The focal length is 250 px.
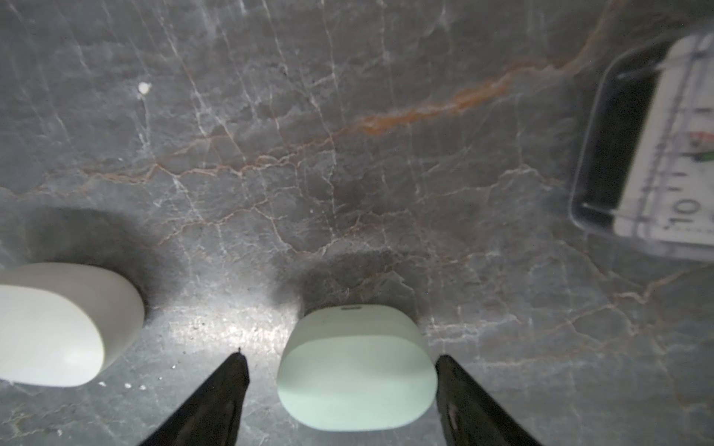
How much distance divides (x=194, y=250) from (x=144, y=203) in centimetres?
2.6

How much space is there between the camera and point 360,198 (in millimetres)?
99

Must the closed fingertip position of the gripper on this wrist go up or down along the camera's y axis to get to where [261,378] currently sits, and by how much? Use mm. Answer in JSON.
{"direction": "down", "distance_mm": 20}

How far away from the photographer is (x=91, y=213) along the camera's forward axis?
0.104 meters

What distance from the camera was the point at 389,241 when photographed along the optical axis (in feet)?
0.338

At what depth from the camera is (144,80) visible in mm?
91

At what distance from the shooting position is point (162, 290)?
112mm

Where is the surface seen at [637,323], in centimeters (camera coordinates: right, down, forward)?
(12.7, 4.0, 10.7)

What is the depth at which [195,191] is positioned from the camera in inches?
3.95

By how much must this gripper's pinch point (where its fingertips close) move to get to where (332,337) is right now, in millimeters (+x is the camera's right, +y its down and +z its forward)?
(-2, -13, -6)

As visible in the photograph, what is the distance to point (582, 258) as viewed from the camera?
10.1 cm

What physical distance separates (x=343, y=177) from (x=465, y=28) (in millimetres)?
62

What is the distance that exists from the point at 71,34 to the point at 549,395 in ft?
0.788

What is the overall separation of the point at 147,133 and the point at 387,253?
0.103m

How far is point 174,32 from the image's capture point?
0.087m

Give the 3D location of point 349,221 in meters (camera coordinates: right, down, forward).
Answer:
(0.003, -0.001, 0.101)

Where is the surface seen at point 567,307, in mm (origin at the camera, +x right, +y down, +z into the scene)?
(97, 34, 107)

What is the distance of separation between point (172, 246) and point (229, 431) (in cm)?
6.9

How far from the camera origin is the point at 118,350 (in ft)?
0.326

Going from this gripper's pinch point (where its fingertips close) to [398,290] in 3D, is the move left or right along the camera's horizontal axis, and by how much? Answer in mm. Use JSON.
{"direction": "right", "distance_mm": 26}

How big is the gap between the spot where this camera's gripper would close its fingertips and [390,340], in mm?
23

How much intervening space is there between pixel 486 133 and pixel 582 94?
1.32 inches
